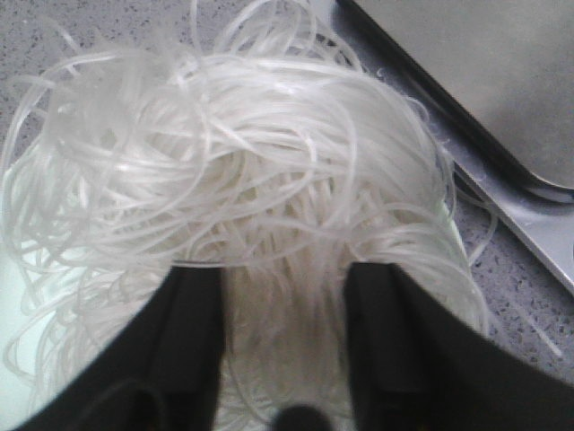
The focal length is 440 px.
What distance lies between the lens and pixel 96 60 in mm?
148

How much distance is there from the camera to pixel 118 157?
11.9 cm

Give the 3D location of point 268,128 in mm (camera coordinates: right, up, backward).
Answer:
(-5, 19, -125)

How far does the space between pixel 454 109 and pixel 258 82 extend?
7.1 centimetres

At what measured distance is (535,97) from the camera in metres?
0.153

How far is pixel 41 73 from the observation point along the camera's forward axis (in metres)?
0.219

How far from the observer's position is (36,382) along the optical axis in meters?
0.148

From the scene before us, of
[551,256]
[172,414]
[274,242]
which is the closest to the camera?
[172,414]

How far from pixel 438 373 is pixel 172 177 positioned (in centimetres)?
8.0

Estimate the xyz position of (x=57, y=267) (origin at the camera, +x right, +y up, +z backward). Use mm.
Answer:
(-80, -25, -154)

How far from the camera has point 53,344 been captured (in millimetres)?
150

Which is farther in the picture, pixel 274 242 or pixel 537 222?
pixel 537 222

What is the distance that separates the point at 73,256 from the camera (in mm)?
132

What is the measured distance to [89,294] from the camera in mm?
136

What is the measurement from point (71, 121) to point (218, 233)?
0.186 feet

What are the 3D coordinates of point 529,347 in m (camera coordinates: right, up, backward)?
(0.082, -0.051, -0.151)

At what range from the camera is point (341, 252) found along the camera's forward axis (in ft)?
0.384

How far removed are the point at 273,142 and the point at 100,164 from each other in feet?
0.156

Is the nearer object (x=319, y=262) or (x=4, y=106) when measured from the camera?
(x=319, y=262)

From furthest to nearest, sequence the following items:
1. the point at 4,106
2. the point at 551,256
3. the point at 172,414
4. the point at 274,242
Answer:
the point at 4,106 > the point at 551,256 > the point at 274,242 > the point at 172,414

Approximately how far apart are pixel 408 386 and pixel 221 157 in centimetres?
7.4

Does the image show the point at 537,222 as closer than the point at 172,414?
No

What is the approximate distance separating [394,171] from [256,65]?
0.053 metres
